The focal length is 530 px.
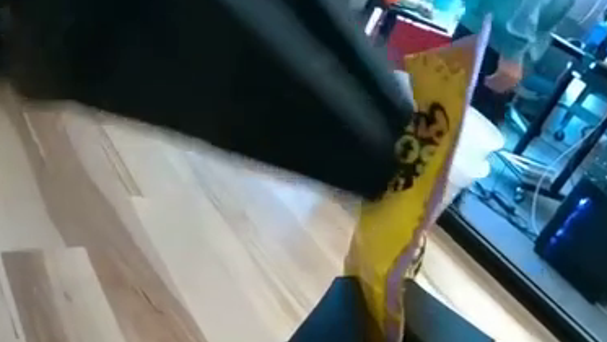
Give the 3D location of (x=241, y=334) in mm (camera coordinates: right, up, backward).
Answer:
(-36, -97, -309)

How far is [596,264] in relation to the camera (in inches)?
103.19

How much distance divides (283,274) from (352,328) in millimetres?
302

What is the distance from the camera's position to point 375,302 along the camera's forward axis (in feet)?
0.286

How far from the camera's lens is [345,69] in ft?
0.326

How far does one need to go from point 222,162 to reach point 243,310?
18.4cm

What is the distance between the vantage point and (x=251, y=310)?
331 mm

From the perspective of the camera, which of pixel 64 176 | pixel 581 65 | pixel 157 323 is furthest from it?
pixel 581 65

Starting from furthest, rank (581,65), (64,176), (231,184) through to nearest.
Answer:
(581,65), (231,184), (64,176)

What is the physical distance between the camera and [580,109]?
3.507m

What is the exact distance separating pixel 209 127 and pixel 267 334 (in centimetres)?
23.8

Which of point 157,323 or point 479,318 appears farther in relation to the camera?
point 479,318

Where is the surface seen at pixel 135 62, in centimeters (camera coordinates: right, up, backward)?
(-3.2, 2.1, -10.6)

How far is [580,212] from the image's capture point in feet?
8.950

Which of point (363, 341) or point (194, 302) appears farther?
point (194, 302)

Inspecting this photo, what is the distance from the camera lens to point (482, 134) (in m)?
0.509

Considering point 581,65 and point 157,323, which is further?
point 581,65

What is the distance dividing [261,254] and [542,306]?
0.898 ft

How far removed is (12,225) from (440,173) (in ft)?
0.975

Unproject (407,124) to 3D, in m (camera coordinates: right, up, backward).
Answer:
(0.019, 0.008, -0.095)

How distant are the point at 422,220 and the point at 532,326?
1.415ft

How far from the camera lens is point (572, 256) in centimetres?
272.6

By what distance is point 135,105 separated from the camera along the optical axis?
11.0cm
